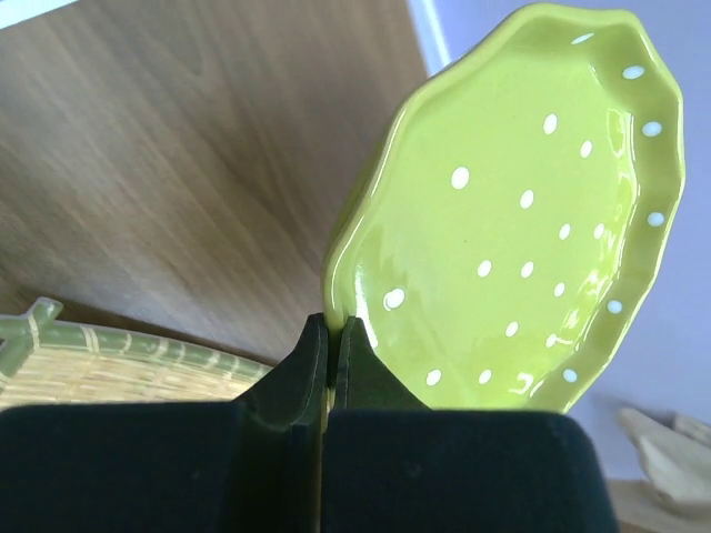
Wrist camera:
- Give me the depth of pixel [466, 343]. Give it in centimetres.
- 19.3 cm.
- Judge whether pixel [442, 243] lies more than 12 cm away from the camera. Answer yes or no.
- Yes.
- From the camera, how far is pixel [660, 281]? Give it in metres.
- It's roughly 0.339 m from the lens.
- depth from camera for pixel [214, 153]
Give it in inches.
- That's 8.6 in.
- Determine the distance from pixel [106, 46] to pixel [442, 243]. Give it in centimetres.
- Somewhere around 16.2 cm.
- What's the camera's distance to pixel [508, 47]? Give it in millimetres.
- I'd estimate 143 mm.
